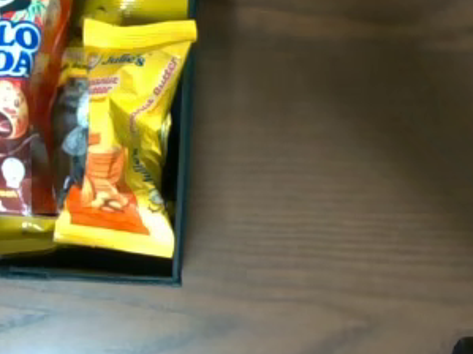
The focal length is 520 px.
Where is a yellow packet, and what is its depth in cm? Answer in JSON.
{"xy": [113, 217], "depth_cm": 24.0}
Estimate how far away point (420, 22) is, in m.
0.334
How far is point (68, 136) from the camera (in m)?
0.269
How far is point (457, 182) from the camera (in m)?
0.326
